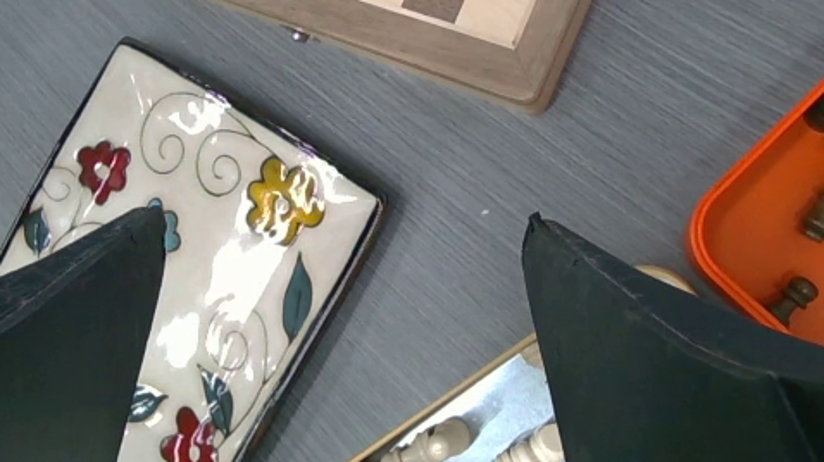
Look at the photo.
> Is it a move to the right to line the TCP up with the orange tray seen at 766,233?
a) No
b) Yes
b
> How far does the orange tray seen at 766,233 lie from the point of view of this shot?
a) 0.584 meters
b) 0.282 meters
b
